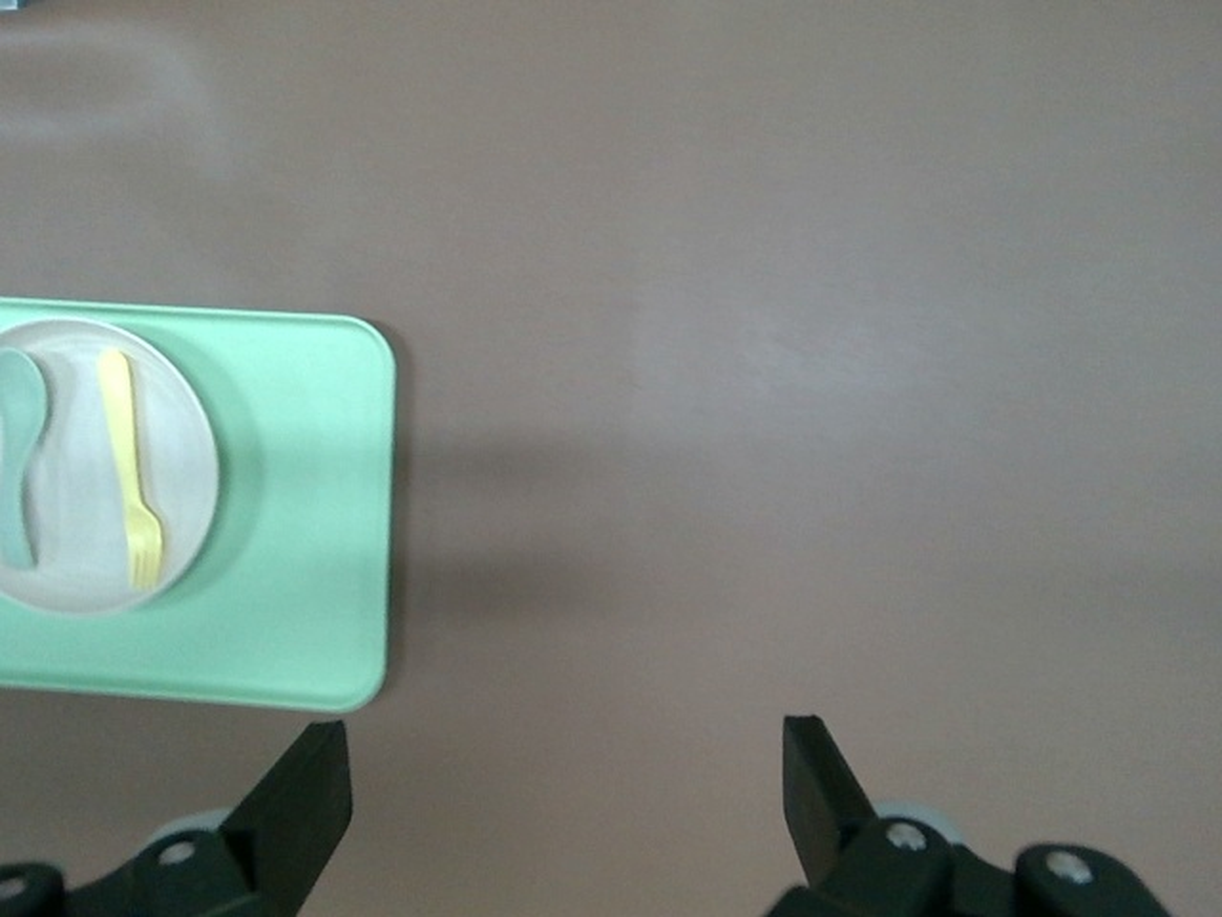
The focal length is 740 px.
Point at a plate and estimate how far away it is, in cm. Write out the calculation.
Location: (180, 459)
Opposite edges: (109, 325), (109, 612)
Apparent size = 612 - 325 = 287 px
Physical size ≈ 19.5 cm
Depth = focal length * physical size / apparent size = 740 * 19.5 / 287 = 50.3 cm
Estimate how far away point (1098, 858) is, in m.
0.095
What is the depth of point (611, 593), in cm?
49.4
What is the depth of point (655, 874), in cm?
50.6
